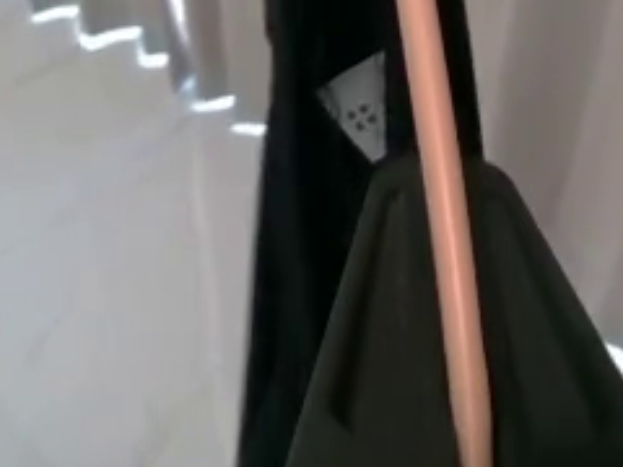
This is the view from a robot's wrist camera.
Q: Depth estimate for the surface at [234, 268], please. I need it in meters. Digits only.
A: 1.635
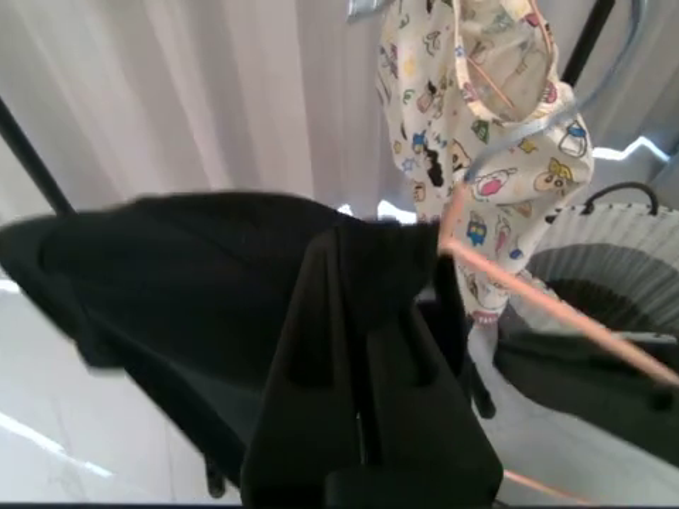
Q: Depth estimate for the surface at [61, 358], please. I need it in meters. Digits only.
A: 1.283
